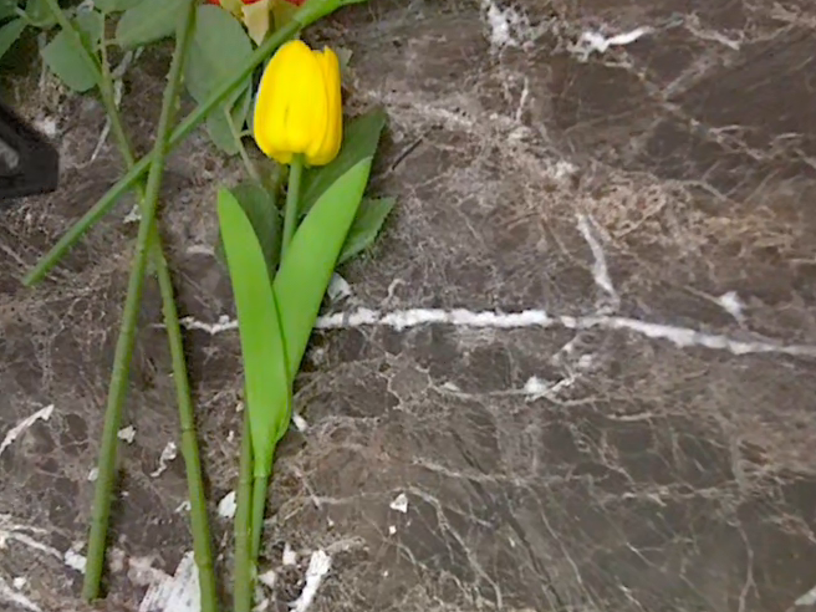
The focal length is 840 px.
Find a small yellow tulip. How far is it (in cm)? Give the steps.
Pixel: (294, 123)
Edge pixels: (295, 157), (302, 41)
Size in the image = √((302 - 295)² + (157 - 41)²) = 116 px
True size ≈ 4.5 cm
Distance from the camera = focal length · true size / size in the image = 840 · 4.5 / 116 = 32.6 cm
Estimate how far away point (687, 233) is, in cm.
30.1
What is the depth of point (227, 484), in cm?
33.2
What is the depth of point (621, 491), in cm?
28.1
